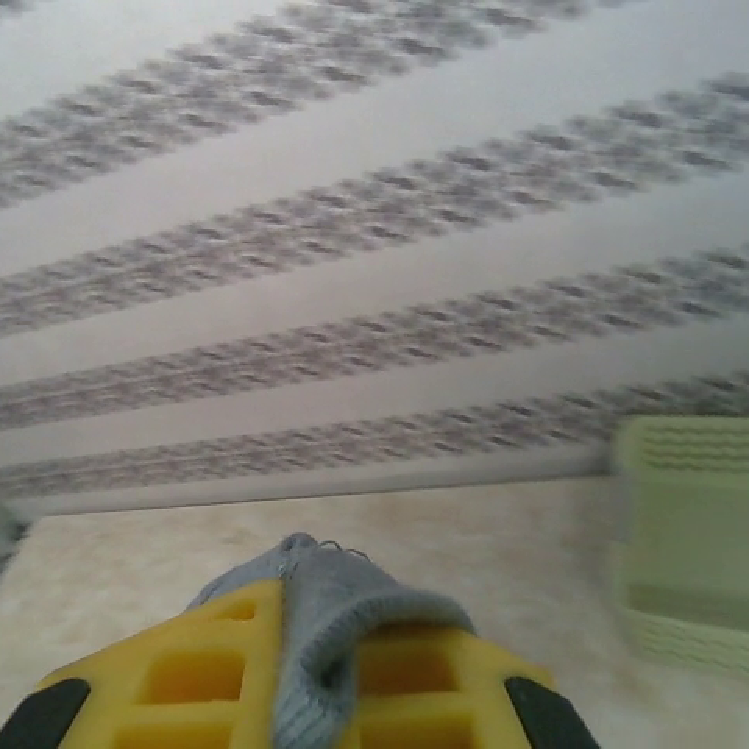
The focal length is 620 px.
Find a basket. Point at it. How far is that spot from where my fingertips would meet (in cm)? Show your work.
Where the fingertips would meet: at (290, 613), depth: about 9.3 cm
Basket: at (704, 531), depth: about 55.0 cm
Ahead = object depth - fingertip depth = 55.0 - 9.3 = 45.7 cm
Right of the fingertips: about 37.9 cm
Down from the fingertips: about 10.1 cm
Straight-line distance = sqrt(ahead^2 + right^2 + down^2) = sqrt(45.7^2 + 37.9^2 + 10.1^2) = 60.2 cm
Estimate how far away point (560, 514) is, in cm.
62.2
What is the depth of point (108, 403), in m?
0.747
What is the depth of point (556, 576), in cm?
57.3
